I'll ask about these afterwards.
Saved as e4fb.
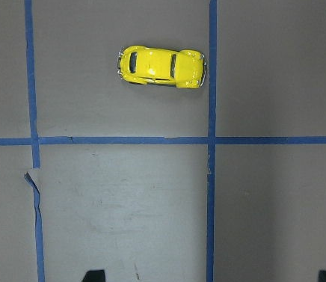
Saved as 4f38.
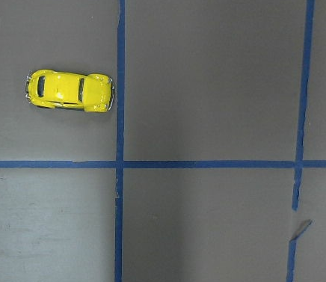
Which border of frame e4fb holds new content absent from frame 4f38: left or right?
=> left
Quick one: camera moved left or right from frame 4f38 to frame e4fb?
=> left
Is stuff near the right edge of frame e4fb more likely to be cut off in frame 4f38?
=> no
